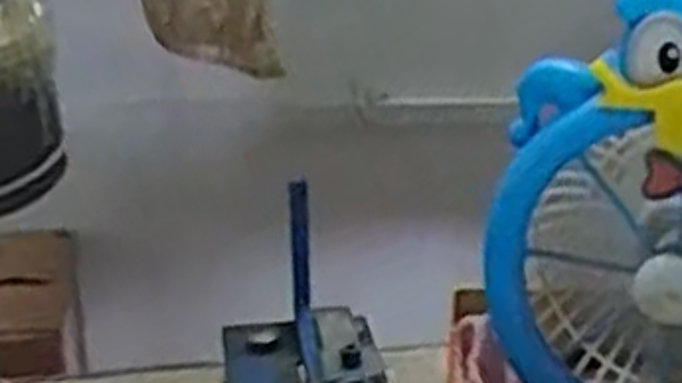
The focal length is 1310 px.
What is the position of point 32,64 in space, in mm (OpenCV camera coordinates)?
(-76, -31, 326)

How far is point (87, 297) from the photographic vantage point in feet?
4.398

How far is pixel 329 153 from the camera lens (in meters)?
1.266

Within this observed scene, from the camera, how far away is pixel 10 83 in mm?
326

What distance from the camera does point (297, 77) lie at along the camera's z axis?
4.035ft

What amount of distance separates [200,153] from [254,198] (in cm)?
9.1

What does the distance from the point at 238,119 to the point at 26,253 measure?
10.37 inches

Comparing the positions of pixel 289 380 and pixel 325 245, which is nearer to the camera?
pixel 289 380

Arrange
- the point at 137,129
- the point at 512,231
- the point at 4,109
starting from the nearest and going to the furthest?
the point at 4,109
the point at 512,231
the point at 137,129

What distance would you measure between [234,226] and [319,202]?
14.8cm

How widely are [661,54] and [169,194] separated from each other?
71.4 centimetres

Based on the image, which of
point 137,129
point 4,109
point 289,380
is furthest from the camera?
point 137,129

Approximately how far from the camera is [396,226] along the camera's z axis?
1.248m

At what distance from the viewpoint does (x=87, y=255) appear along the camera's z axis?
133.3 centimetres

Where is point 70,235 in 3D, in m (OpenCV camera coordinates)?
(-0.275, 0.045, 1.339)

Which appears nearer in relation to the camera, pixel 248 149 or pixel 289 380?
pixel 289 380

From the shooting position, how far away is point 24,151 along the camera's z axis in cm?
32.2

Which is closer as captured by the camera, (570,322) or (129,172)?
(570,322)

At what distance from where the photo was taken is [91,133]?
117.2 centimetres

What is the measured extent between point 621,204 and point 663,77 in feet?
0.503

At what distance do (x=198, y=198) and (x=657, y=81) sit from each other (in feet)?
2.324

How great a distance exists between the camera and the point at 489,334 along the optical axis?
835mm

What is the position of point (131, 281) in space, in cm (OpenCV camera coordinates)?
(-21.4, 9.2, 134.1)
